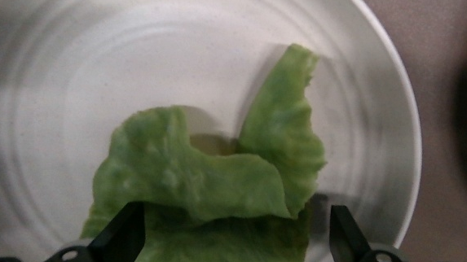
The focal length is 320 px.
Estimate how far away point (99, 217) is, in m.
0.13
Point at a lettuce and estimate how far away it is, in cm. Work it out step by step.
Position in the image: (213, 203)
Opposite edges: (99, 168), (319, 168)
Span in pixels = 319 - 99 = 220 px
Actual span ≈ 9.0 cm
Depth = focal length · actual span / span in pixels = 320 · 9.0 / 220 = 13.1 cm
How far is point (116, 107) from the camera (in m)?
0.13
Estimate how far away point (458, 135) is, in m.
0.14
